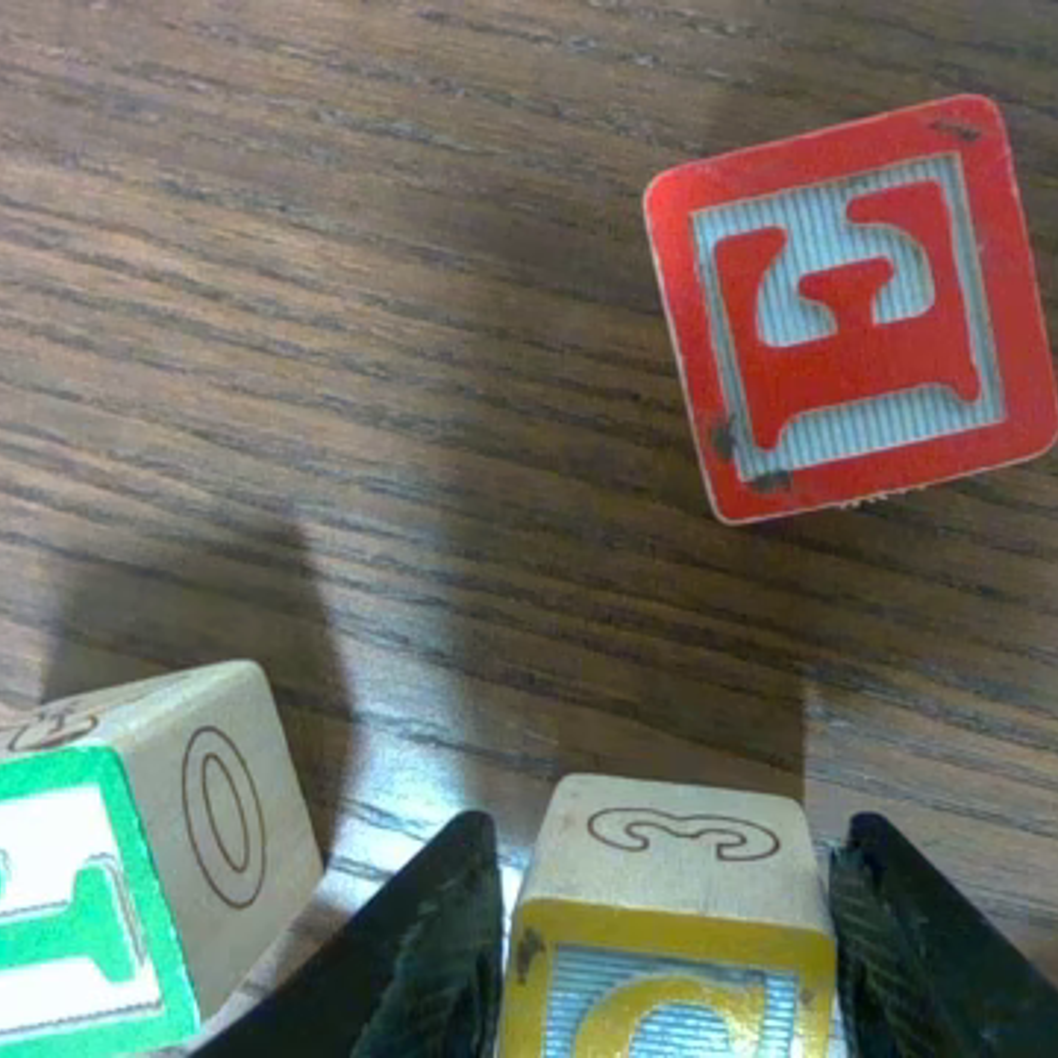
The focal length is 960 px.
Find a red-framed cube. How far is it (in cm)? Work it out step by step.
Pixel: (839, 236)
Edges: (816, 134), (896, 490)
Size in pixels = √((896 - 816)² + (490 - 134)²) = 365 px
Physical size ≈ 3.0 cm
Distance from the camera = focal length · physical size / size in pixels = 960 · 3.0 / 365 = 7.9 cm
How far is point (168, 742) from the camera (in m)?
0.093
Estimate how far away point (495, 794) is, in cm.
11.6
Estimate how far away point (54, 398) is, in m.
0.112
